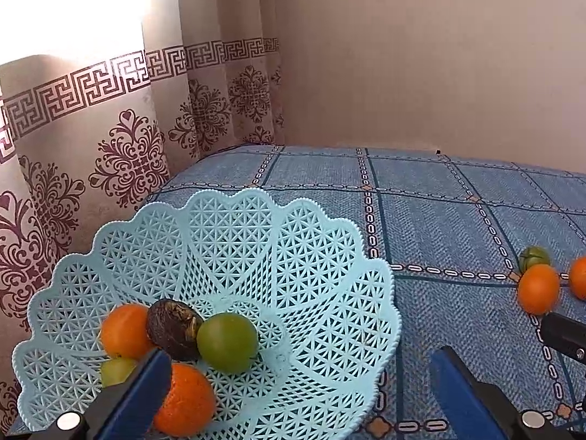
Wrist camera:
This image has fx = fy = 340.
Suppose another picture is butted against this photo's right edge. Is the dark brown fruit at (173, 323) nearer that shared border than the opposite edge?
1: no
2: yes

1

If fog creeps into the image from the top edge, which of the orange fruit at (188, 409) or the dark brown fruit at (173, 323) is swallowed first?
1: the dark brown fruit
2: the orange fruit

1

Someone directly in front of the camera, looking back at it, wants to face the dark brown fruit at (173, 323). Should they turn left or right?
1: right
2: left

1

